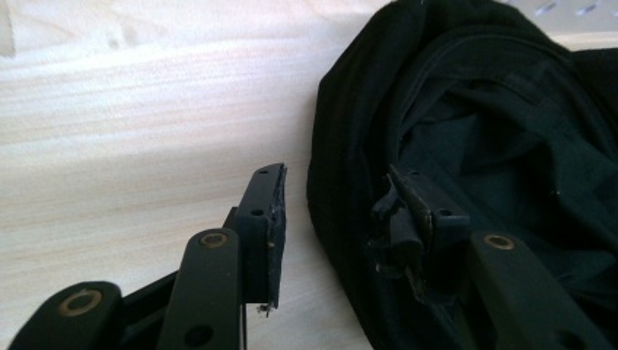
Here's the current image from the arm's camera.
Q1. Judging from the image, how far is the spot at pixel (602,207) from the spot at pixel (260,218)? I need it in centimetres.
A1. 20.2 cm

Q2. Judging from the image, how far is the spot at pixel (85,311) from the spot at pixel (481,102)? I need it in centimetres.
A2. 18.7 cm

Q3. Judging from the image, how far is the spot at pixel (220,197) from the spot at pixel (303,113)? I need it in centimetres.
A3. 6.6 cm

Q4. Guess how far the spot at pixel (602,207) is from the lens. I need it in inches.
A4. 6.9 in

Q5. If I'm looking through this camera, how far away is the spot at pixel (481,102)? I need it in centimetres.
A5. 17.1 cm

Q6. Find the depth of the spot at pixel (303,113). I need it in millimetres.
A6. 181 mm

